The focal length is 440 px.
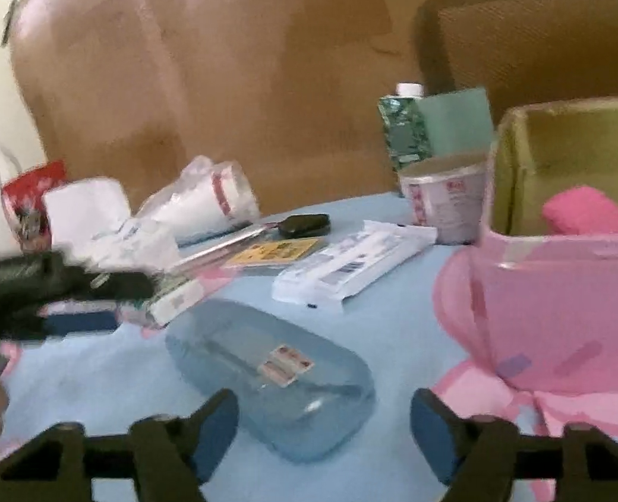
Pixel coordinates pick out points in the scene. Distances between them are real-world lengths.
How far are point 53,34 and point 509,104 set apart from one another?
0.759m

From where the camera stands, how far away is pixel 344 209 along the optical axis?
0.517m

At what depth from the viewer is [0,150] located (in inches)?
30.85

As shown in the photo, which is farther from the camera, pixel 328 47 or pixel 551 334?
pixel 328 47

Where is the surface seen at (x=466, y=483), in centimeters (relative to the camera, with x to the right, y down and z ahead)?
(2.6, 3.8, 6.2)

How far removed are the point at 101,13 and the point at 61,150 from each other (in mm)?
279

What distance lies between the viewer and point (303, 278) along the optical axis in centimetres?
30.5

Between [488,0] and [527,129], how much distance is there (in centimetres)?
19.4

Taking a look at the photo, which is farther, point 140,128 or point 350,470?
point 140,128

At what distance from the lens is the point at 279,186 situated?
640 mm

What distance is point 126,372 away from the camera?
291 mm

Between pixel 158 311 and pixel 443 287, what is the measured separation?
0.219 m

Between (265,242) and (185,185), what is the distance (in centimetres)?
22.5

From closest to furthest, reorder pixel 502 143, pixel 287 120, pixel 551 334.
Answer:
pixel 551 334 < pixel 502 143 < pixel 287 120

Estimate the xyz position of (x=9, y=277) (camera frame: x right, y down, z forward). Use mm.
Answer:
(-134, 8, 165)

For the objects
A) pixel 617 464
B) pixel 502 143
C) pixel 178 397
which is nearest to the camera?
pixel 617 464

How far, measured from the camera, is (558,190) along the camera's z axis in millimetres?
349

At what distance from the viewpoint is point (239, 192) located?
549 millimetres

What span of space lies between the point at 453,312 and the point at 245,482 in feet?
0.449

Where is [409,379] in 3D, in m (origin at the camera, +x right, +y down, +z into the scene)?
(0.046, 0.059, 0.193)

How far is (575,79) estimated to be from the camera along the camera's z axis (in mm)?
436

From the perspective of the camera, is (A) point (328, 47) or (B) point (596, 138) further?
(A) point (328, 47)

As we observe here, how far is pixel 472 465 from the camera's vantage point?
0.222 feet
